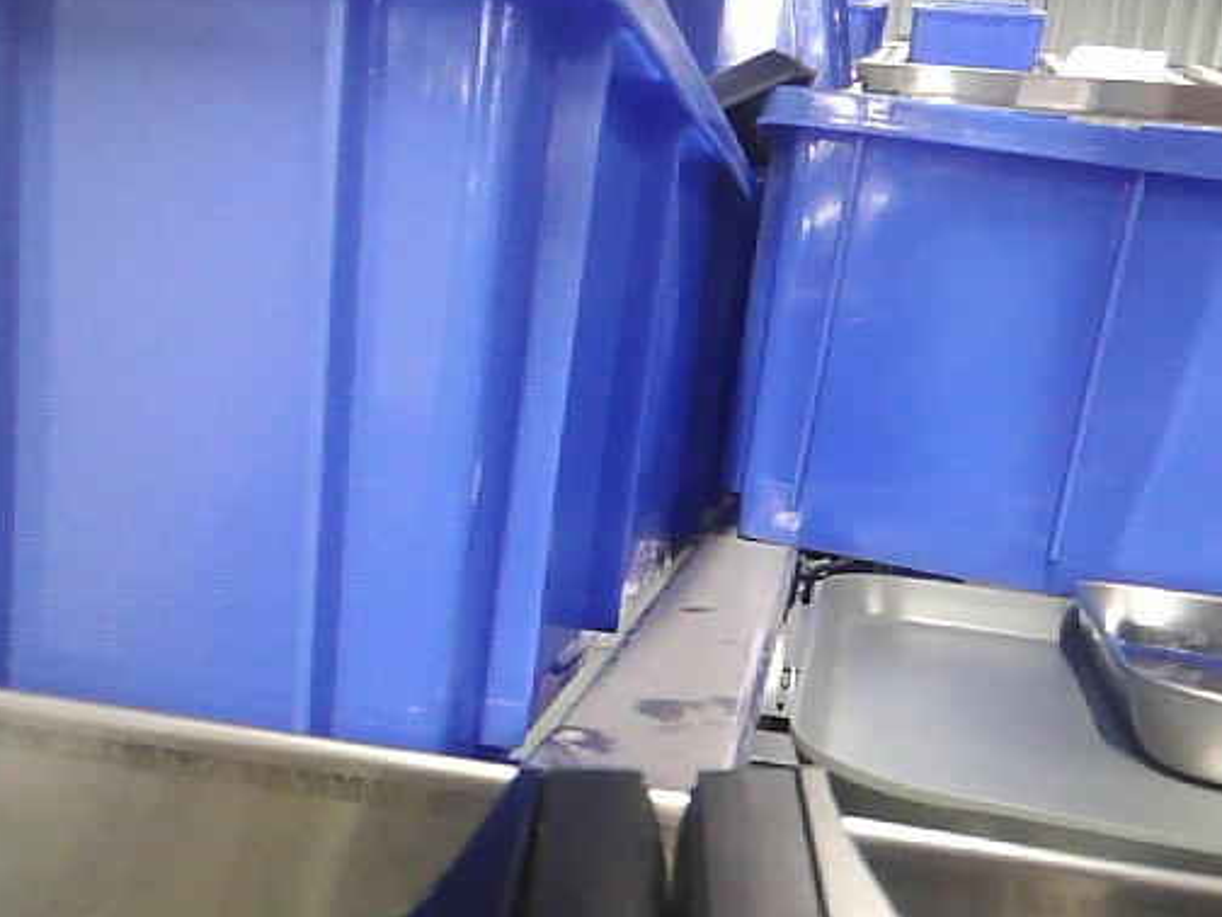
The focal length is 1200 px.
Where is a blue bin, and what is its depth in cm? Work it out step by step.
Position in the image: (1063, 350)
Edge pixels: (1092, 577), (1128, 129)
Apparent size = sqrt((1128 - 1092)**2 + (577 - 129)**2) = 449 px
True size ~ 16.4 cm
Depth = focal length * true size / apparent size = 1200 * 16.4 / 449 = 43.8 cm
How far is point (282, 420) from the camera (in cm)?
22.1
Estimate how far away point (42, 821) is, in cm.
21.9
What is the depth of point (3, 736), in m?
0.218
